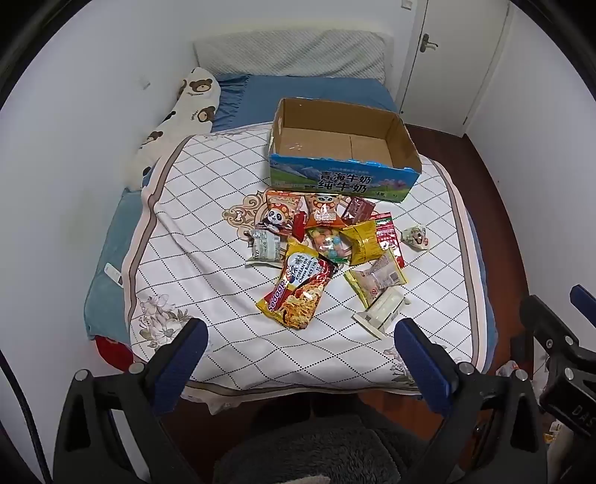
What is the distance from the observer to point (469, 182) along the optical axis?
1.547 meters

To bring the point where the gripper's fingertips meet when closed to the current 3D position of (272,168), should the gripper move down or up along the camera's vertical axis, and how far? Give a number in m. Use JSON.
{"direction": "up", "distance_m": 0.205}

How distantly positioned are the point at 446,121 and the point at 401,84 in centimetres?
66.4

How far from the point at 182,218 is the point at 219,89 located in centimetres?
134.7

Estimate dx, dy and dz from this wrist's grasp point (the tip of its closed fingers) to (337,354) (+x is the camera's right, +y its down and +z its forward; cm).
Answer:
(6.7, 13.9, 22.5)

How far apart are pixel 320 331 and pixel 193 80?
171.3cm

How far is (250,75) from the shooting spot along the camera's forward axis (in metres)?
1.374

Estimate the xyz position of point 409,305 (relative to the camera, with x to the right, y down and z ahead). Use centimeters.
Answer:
(22.6, 10.9, 41.9)

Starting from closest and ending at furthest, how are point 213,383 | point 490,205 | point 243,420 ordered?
point 213,383 → point 243,420 → point 490,205

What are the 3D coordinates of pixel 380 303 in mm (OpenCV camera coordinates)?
(156, 100, 409)

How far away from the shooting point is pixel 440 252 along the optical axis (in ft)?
1.585

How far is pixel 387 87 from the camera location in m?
1.499

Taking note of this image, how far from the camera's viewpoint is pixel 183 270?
16.86 inches

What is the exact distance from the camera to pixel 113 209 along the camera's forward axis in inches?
32.83

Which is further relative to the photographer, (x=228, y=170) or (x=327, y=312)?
(x=228, y=170)

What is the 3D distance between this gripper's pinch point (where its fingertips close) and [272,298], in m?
0.293

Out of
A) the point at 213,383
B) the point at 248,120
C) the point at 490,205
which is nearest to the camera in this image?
the point at 213,383

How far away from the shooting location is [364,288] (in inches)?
16.84

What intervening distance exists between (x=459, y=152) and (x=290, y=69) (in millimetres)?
1753

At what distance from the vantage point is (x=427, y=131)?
5.847ft

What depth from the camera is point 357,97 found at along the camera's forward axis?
4.099 ft

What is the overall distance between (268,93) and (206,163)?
1115mm

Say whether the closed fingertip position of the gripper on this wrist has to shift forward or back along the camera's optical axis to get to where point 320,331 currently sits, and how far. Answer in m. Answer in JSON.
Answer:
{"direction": "forward", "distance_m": 0.269}

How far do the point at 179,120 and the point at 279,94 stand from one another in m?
0.678

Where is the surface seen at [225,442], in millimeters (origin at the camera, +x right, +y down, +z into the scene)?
(-407, 1064, 898)

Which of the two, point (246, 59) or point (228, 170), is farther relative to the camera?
point (246, 59)

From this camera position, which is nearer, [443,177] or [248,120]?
[443,177]
